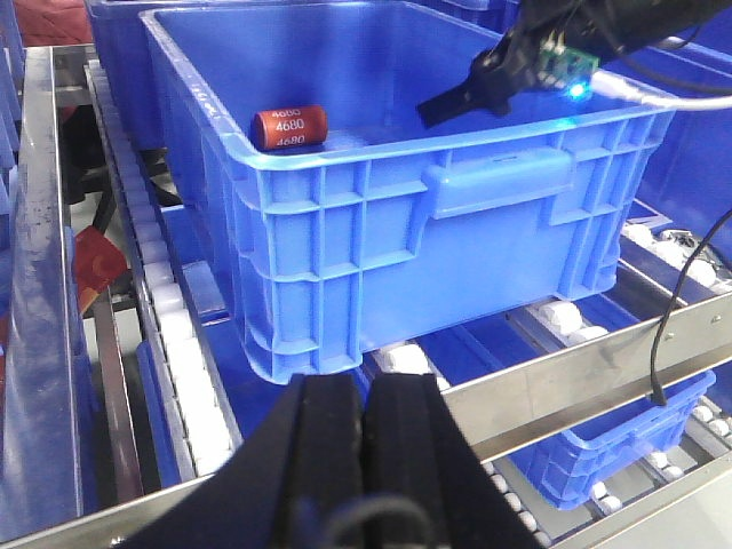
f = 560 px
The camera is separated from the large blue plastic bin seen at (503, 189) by 14.0 in.
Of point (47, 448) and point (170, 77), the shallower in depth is point (47, 448).
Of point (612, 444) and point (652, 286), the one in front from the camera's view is point (652, 286).
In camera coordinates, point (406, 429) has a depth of 3.5 in.
